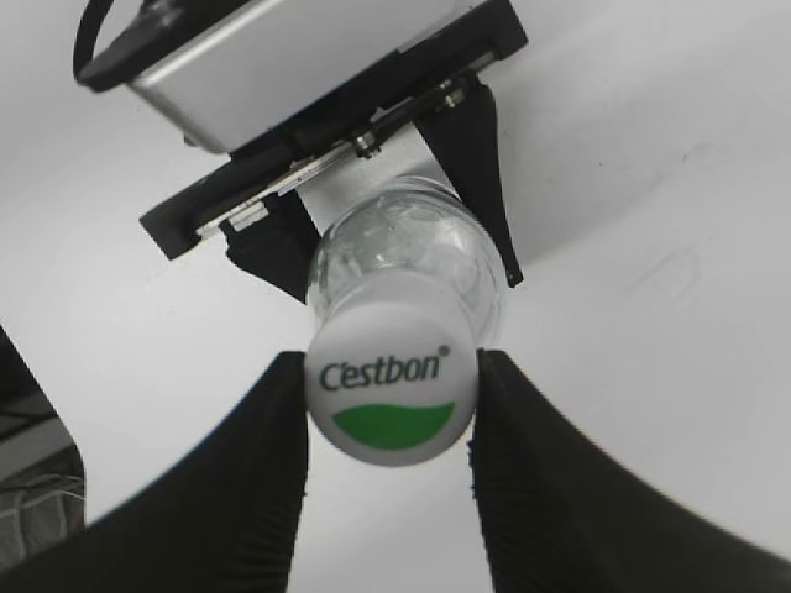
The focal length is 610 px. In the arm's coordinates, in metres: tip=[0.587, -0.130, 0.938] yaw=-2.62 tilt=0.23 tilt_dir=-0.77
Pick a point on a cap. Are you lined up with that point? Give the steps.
Cap: at (389, 389)
Spot straight below the gripper: (392, 401)
Error right in the image ≈ 0.000 m
Error up in the image ≈ 0.010 m
Image right, in the arm's axes = (cos(yaw), sin(yaw)) = (cos(-2.62), sin(-2.62)) = (-0.867, -0.498)
Image up, in the arm's axes = (-sin(yaw), cos(yaw)) = (0.498, -0.867)
Move = error right * image right + error up * image up = 0.000 * (-0.867, -0.498) + 0.010 * (0.498, -0.867) = (0.005, -0.009) m
New position = tip + move = (0.587, -0.130) + (0.005, -0.009) = (0.592, -0.139) m
Length of the move = sqrt(0.005^2 + (-0.009)^2) = 0.010 m
Lined up (within 0.02 m)? 0.010 < 0.02, so yes
